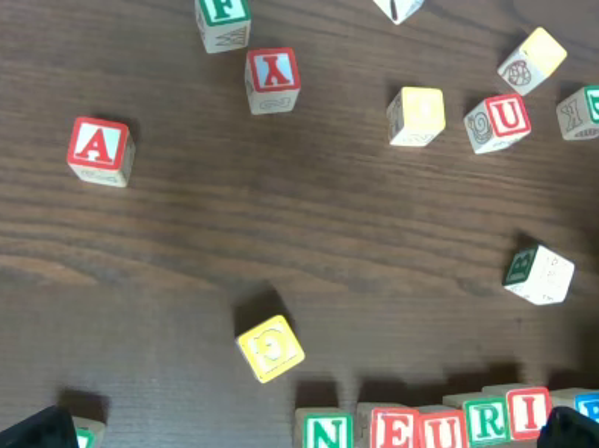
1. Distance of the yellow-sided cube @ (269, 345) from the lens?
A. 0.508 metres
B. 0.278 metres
B. 0.278 metres
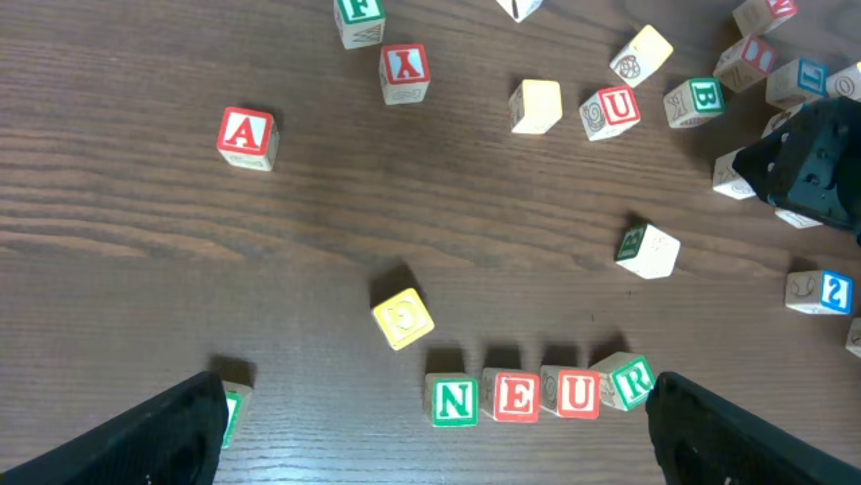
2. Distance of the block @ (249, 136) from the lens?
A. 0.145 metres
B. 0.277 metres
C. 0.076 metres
B. 0.277 metres
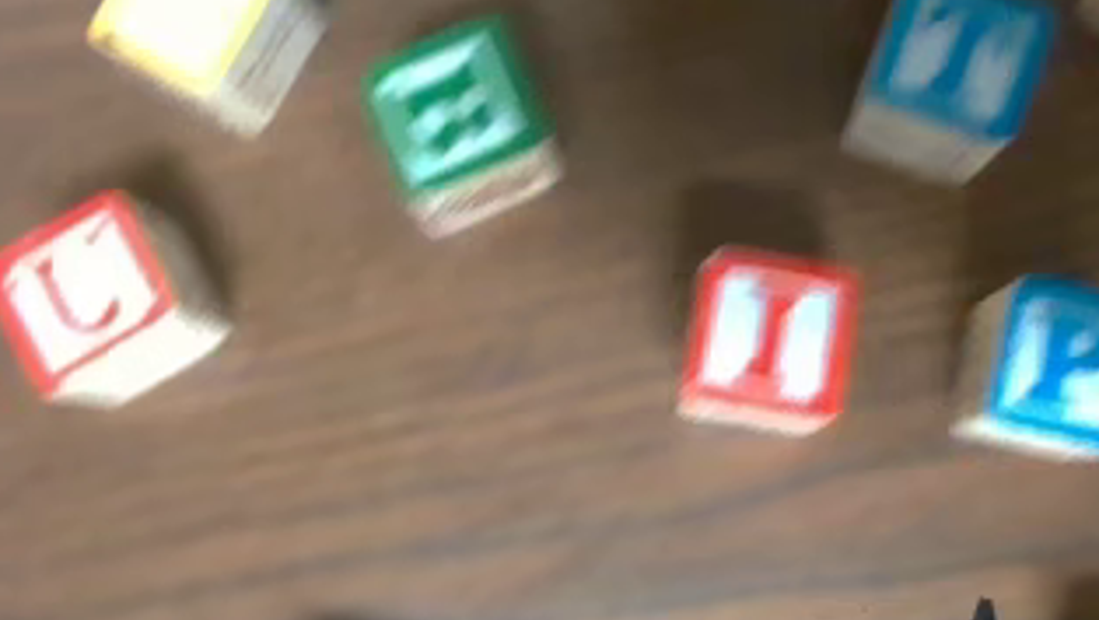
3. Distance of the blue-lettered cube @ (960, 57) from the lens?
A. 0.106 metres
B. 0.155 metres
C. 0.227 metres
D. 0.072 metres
C. 0.227 metres
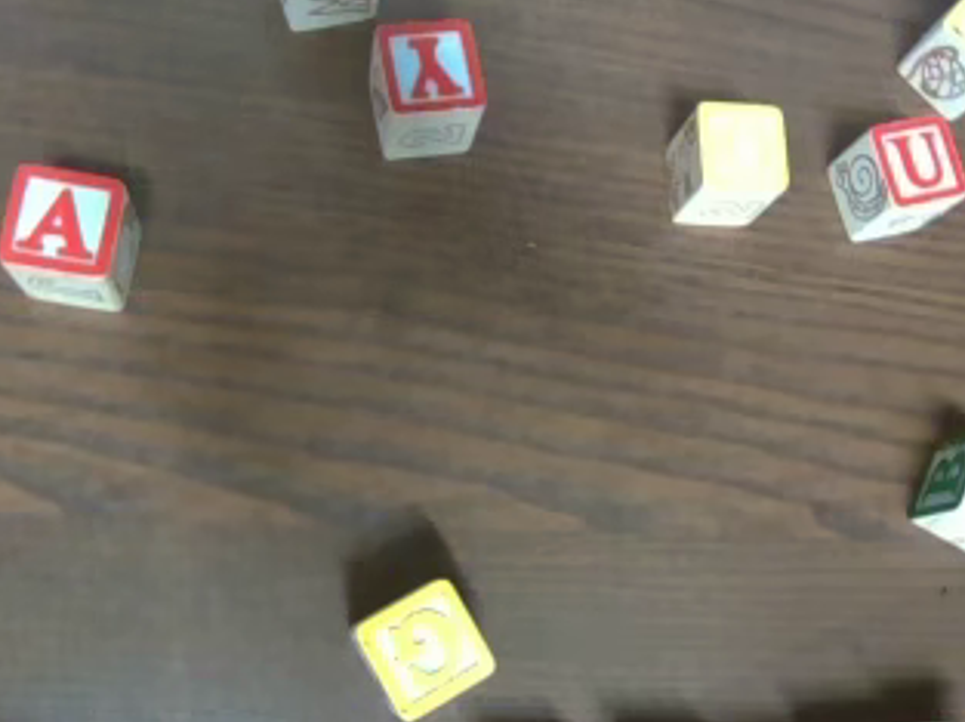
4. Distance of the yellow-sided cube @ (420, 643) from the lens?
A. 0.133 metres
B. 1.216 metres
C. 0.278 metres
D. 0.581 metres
C. 0.278 metres
